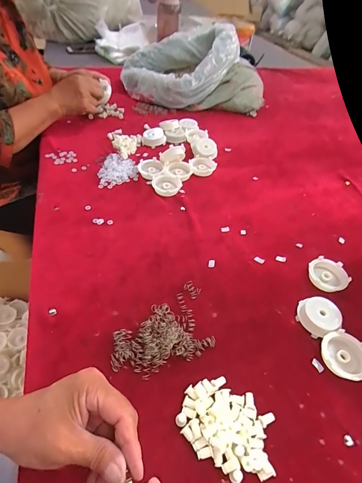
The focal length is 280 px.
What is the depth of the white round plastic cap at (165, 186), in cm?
56.5
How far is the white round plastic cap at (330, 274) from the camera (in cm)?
43.9
